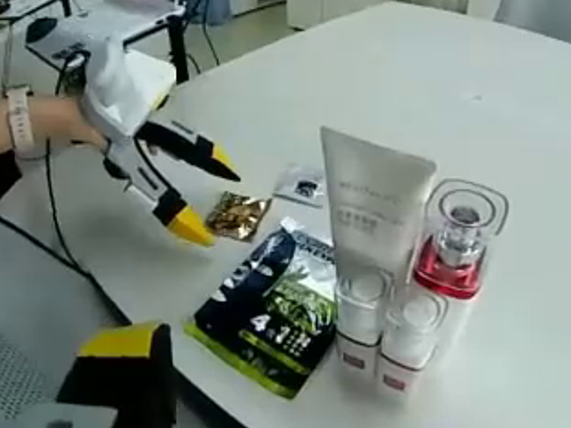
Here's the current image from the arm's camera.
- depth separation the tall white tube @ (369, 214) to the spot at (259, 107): 0.404 m
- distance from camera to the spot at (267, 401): 0.267 m
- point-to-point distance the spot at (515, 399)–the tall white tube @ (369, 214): 0.192 m
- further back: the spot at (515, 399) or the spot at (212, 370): the spot at (212, 370)
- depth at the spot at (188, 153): 0.392 m
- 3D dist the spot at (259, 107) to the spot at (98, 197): 0.285 m
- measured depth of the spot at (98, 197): 0.463 m
